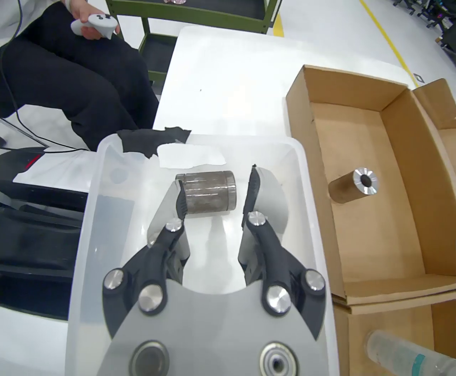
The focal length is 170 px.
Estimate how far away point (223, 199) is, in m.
0.19
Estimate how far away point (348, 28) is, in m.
1.59
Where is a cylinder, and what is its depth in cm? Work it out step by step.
Location: (209, 192)
Opposite edges: (205, 172), (208, 212)
Size in pixels = sqrt((208 - 205)**2 + (212 - 172)**2) = 40 px
Real size ~ 4.6 cm
Distance = focal length * real size / size in pixels = 170 * 4.6 / 40 = 19.5 cm
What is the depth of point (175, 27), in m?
1.29
